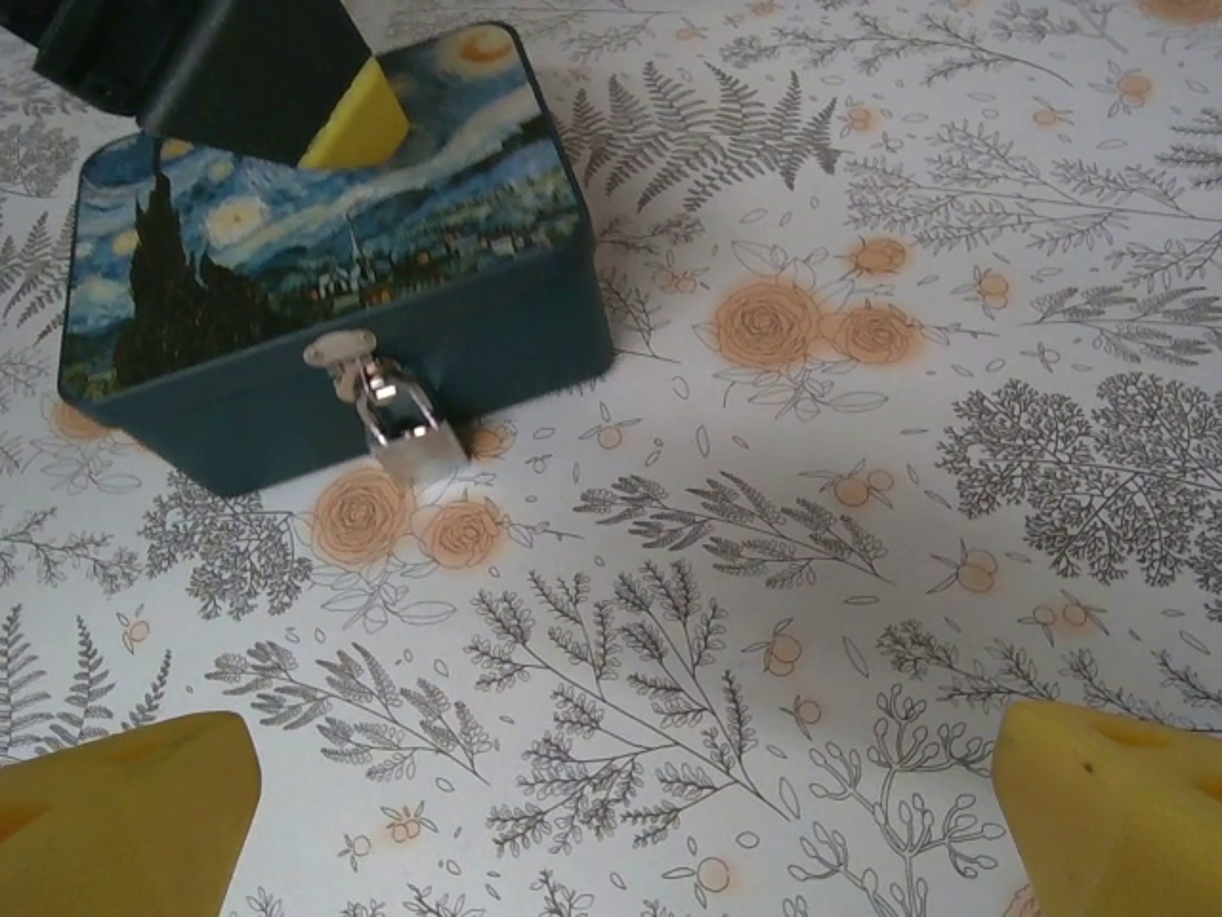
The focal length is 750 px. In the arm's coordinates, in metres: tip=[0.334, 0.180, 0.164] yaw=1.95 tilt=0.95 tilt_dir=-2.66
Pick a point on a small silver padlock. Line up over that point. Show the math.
Small silver padlock: at (413, 430)
Where the gripper would land: (692, 813)
Offset right in the image ≈ -0.088 m
Offset up in the image ≈ 0.121 m
Image right, in the arm's axes = (cos(yaw), sin(yaw)) = (cos(1.95), sin(1.95)) = (-0.370, 0.929)
Image up, in the arm's axes = (-sin(yaw), cos(yaw)) = (-0.929, -0.370)
Move = offset right × image right + offset up × image up = -0.088 × (-0.370, 0.929) + 0.121 × (-0.929, -0.370) = (-0.080, -0.127) m
New position = tip + move = (0.334, 0.180) + (-0.080, -0.127) = (0.254, 0.053) m
Distance to move = √((-0.080)² + (-0.127)²) = 0.150 m
Lined up before the move (within 0.02 m)? 0.150 ≥ 0.02, so no
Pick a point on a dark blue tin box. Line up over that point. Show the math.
Dark blue tin box: at (325, 287)
Where the gripper would land: (692, 813)
Offset right in the image ≈ -0.100 m
Offset up in the image ≈ 0.144 m
Image right, in the arm's axes = (cos(yaw), sin(yaw)) = (cos(1.95), sin(1.95)) = (-0.370, 0.929)
Image up, in the arm's axes = (-sin(yaw), cos(yaw)) = (-0.929, -0.370)
Move = offset right × image right + offset up × image up = -0.100 × (-0.370, 0.929) + 0.144 × (-0.929, -0.370) = (-0.097, -0.146) m
New position = tip + move = (0.334, 0.180) + (-0.097, -0.146) = (0.237, 0.034) m
Distance to move = √((-0.097)² + (-0.146)²) = 0.175 m
Lined up before the move (within 0.02 m)? 0.175 ≥ 0.02, so no
